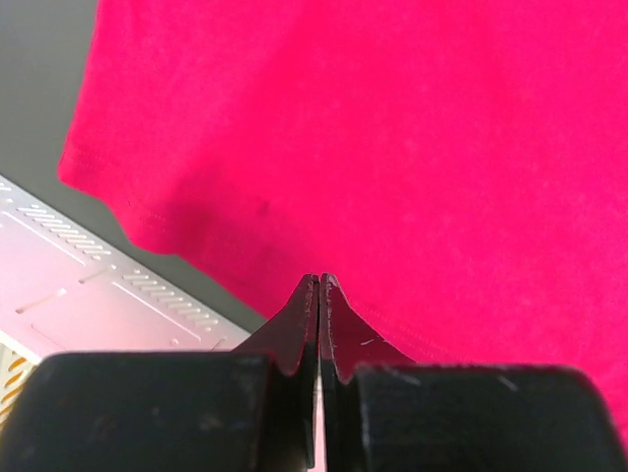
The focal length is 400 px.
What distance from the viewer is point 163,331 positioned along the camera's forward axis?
0.698 ft

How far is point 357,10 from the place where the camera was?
17.5 cm

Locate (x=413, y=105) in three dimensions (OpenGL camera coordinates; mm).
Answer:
(46, 60, -181)

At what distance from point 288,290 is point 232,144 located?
0.280 feet

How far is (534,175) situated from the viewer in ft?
0.57

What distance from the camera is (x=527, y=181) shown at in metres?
0.18

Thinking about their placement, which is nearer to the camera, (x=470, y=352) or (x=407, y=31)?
(x=407, y=31)

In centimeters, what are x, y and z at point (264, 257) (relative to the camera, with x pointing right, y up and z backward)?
(-2.8, -1.2, -22.2)

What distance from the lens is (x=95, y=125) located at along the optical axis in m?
0.22

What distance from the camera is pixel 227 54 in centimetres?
19.4

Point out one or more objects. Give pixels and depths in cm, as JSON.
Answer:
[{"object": "white slotted plastic organiser", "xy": [99, 294], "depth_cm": 21.4}]

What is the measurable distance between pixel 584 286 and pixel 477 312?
1.94 inches

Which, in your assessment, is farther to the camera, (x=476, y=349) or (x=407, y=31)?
(x=476, y=349)

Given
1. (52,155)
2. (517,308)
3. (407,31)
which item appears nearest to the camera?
(407,31)

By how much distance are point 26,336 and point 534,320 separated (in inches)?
9.24

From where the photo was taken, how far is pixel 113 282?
8.90 inches

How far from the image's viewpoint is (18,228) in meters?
0.23

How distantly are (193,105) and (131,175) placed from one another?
5.6cm
